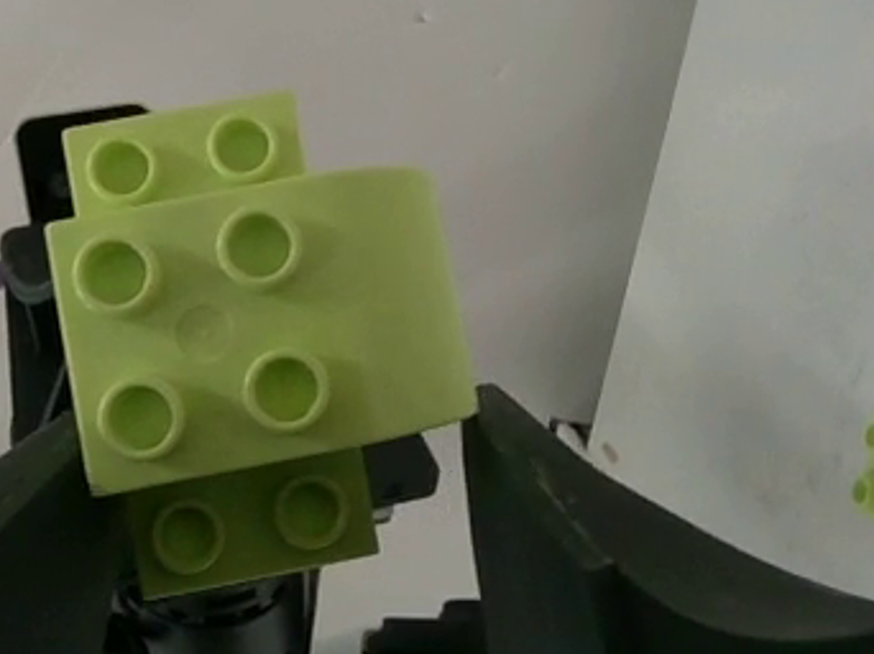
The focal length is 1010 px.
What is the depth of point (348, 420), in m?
0.118
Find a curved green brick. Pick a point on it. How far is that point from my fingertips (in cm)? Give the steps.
Where the fingertips would meet: at (296, 406), depth ≈ 14.9 cm
Curved green brick: at (290, 517), depth ≈ 13.1 cm
Forward = object depth − fingertip depth = 13.1 − 14.9 = -1.8 cm
Right of the fingertips ≈ 0.0 cm
Down from the fingertips ≈ 1.2 cm
Straight-line distance = √(forward² + right² + down²) = √((-1.8)² + 0.0² + 1.2²) = 2.2 cm
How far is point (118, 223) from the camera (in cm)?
12.0
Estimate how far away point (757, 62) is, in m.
0.531
